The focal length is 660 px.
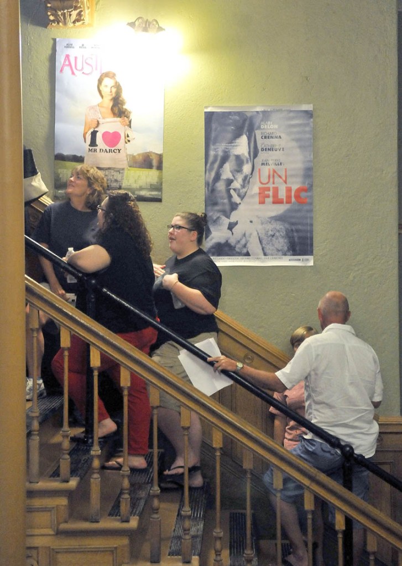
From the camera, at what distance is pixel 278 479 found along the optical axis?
2768 mm

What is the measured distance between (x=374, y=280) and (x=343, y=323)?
85cm

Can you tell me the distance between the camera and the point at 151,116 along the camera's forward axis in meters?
4.23

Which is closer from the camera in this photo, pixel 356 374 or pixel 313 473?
pixel 313 473

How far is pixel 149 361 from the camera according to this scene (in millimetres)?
2727

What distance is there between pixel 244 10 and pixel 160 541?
3187 mm

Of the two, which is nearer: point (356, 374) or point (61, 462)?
point (61, 462)

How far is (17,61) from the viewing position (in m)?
2.45

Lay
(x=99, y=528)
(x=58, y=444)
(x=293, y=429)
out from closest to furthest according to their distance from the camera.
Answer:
1. (x=99, y=528)
2. (x=58, y=444)
3. (x=293, y=429)

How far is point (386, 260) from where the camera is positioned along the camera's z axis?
418 centimetres

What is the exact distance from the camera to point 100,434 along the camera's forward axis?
3312 millimetres

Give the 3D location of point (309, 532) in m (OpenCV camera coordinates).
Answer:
(0.46, 1.05, 2.78)

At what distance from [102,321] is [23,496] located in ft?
3.35

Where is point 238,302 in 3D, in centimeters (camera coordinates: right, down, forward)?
(24, 13, 420)

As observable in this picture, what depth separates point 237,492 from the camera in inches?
161

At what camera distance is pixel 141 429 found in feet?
10.5

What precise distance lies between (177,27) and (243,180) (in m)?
1.05

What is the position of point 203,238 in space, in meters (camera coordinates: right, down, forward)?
(0.01, -0.29, 4.20)

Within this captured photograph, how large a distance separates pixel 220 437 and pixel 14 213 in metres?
1.23

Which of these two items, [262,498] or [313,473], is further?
[262,498]

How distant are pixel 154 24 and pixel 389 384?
2.68 metres

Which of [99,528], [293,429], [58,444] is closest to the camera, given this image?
[99,528]

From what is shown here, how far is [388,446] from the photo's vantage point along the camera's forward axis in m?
4.09
